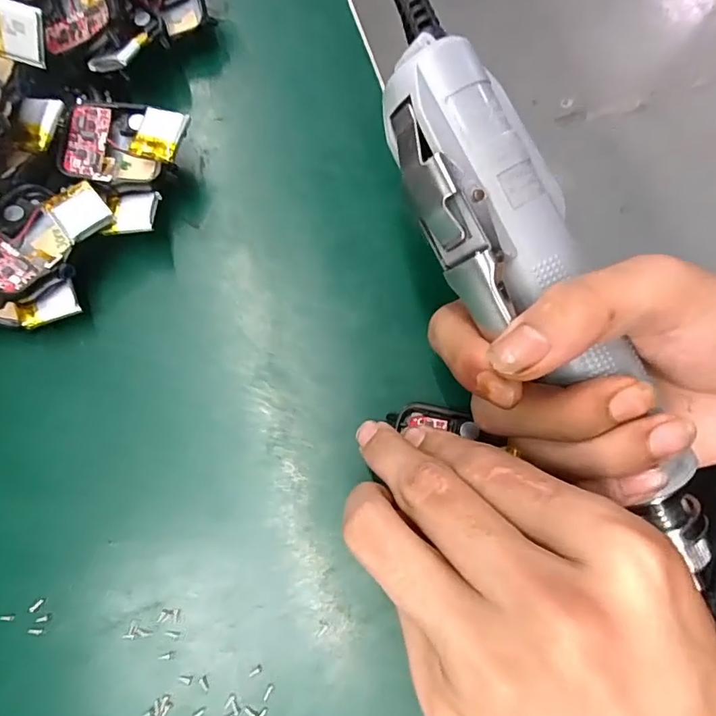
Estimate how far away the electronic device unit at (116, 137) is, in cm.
20.5
